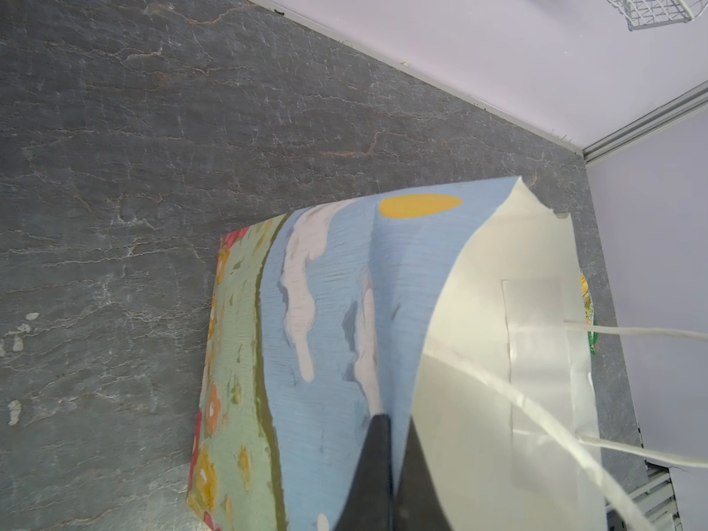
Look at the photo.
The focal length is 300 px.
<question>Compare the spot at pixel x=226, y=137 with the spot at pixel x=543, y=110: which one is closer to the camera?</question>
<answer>The spot at pixel x=226, y=137</answer>
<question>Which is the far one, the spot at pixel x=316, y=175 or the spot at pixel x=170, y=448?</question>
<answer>The spot at pixel x=316, y=175</answer>
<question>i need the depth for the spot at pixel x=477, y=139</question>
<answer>55.0 cm</answer>
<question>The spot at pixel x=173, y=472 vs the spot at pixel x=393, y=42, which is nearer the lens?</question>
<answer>The spot at pixel x=173, y=472</answer>
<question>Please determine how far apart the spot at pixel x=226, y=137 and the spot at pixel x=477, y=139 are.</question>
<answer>43.7 cm</answer>
